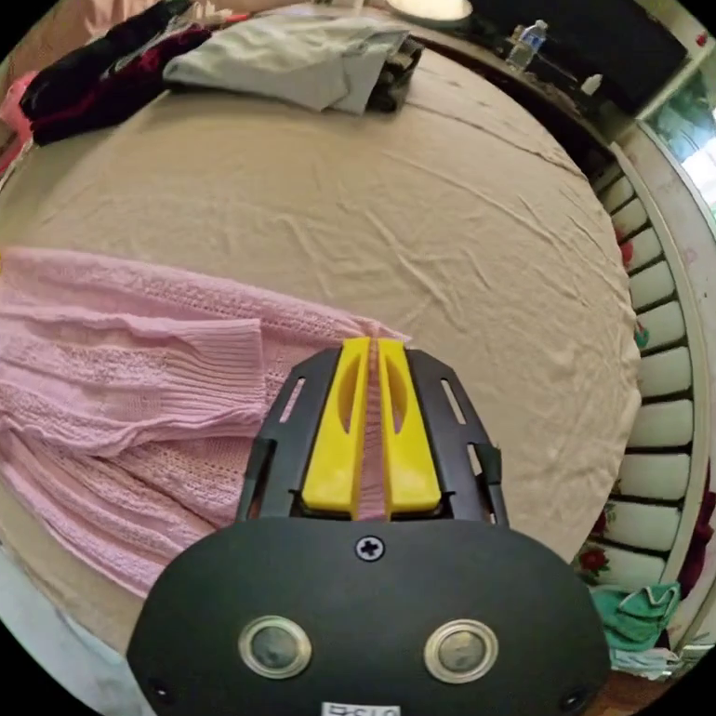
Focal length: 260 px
Depth of point x=204, y=419 from the viewer?
a) 13cm b) 24cm c) 89cm d) 47cm
Answer:
a
Tell me the depth offset from point x=197, y=288 to point x=451, y=297.
a) 9cm b) 4cm c) 14cm d) 6cm
Answer:
d
What's the range from the camera to point x=147, y=453?
a) 23cm b) 12cm
Answer:
b
How big is the depth gap between point x=158, y=496 and point x=486, y=556?
a) 15cm b) 8cm c) 2cm d) 4cm
Answer:
b
what's the real distance point x=204, y=419 to point x=197, y=288
a) 3cm b) 13cm c) 8cm d) 5cm
Answer:
c
Tell me the distance from the camera to point x=359, y=309.
a) 18cm b) 5cm c) 9cm
Answer:
a
